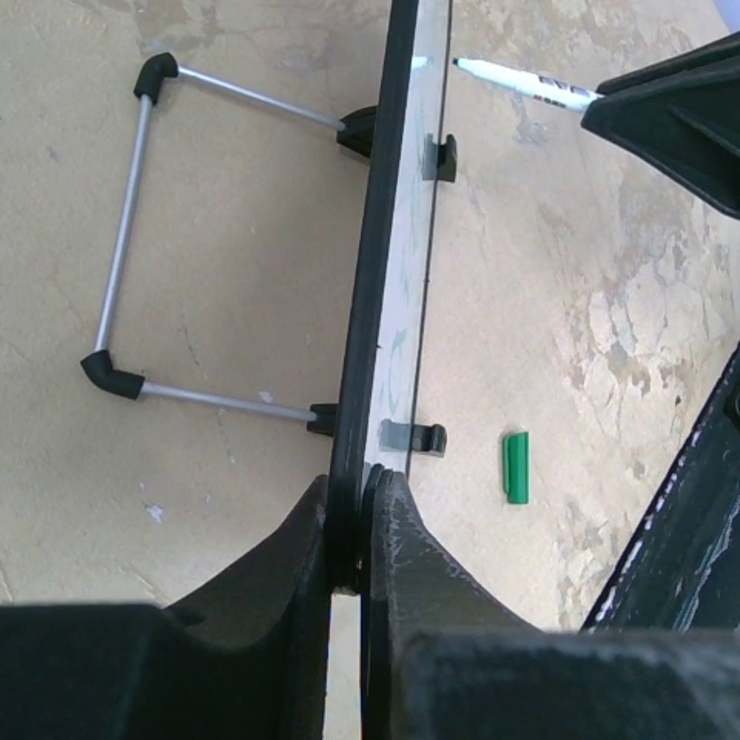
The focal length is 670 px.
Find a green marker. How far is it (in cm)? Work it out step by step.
Position in the image: (515, 443)
Endpoints: (515, 433), (515, 503)
Size in the image = 503 − 433 = 70 px
Actual size ≈ 4.0 cm
Depth = focal length × actual size / size in the image = 670 × 4.0 / 70 = 38.3 cm
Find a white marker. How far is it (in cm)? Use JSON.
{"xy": [534, 85], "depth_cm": 29.5}
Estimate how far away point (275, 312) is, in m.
0.32
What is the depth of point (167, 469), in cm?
27.9
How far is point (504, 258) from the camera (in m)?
0.41
